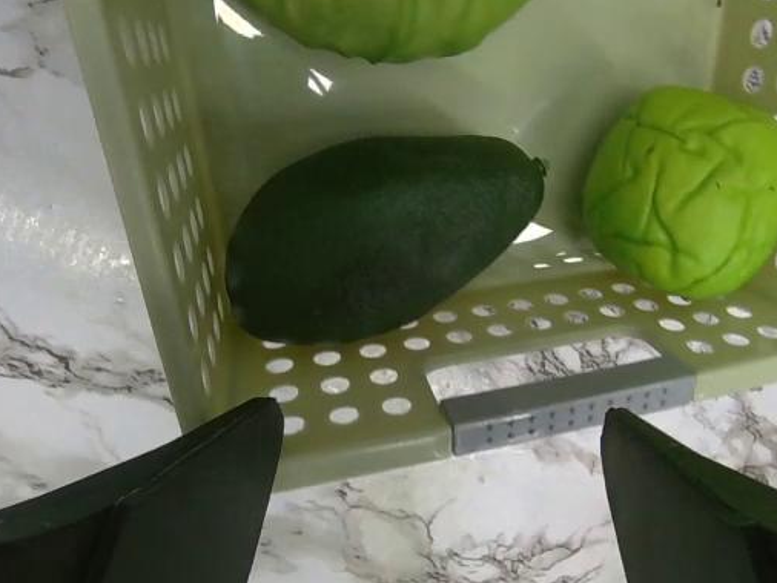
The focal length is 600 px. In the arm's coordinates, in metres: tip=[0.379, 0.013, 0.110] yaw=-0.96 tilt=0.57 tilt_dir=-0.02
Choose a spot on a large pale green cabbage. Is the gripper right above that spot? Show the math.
Large pale green cabbage: at (373, 16)
Where the gripper would land: (394, 357)
Gap right in the image ≈ -0.007 m
Gap up in the image ≈ 0.090 m
Image right, in the arm's axes = (cos(yaw), sin(yaw)) = (cos(-0.96), sin(-0.96)) = (0.574, -0.819)
Image up, in the arm's axes = (-sin(yaw), cos(yaw)) = (0.819, 0.574)
Move = gap right * image right + gap up * image up = -0.007 * (0.574, -0.819) + 0.090 * (0.819, 0.574) = (0.070, 0.057) m
Goal = tip + move = (0.379, 0.013) + (0.070, 0.057) = (0.449, 0.070) m
Distance to move = sqrt(0.070^2 + 0.057^2) = 0.090 m
Lined up (within 0.02 m)? 0.090 >= 0.02, so no
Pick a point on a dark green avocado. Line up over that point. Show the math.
Dark green avocado: at (370, 230)
Where the gripper would land: (394, 357)
Gap right in the image ≈ -0.007 m
Gap up in the image ≈ 0.041 m
Image right, in the arm's axes = (cos(yaw), sin(yaw)) = (cos(-0.96), sin(-0.96)) = (0.574, -0.819)
Image up, in the arm's axes = (-sin(yaw), cos(yaw)) = (0.819, 0.574)
Move = gap right * image right + gap up * image up = -0.007 * (0.574, -0.819) + 0.041 * (0.819, 0.574) = (0.030, 0.029) m
Goal = tip + move = (0.379, 0.013) + (0.030, 0.029) = (0.409, 0.042) m
Distance to move = sqrt(0.030^2 + 0.029^2) = 0.042 m
Lined up before the move (within 0.02 m)? 0.042 >= 0.02, so no
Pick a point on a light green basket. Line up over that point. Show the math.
Light green basket: at (206, 100)
Where the gripper would land: (394, 357)
Gap right in the image ≈ -0.043 m
Gap up in the image ≈ 0.073 m
Image right, in the arm's axes = (cos(yaw), sin(yaw)) = (cos(-0.96), sin(-0.96)) = (0.574, -0.819)
Image up, in the arm's axes = (-sin(yaw), cos(yaw)) = (0.819, 0.574)
Move = gap right * image right + gap up * image up = -0.043 * (0.574, -0.819) + 0.073 * (0.819, 0.574) = (0.035, 0.077) m
Goal = tip + move = (0.379, 0.013) + (0.035, 0.077) = (0.414, 0.090) m
Distance to move = sqrt(0.035^2 + 0.077^2) = 0.085 m
Lined up before the move (within 0.02 m)? 0.085 >= 0.02, so no
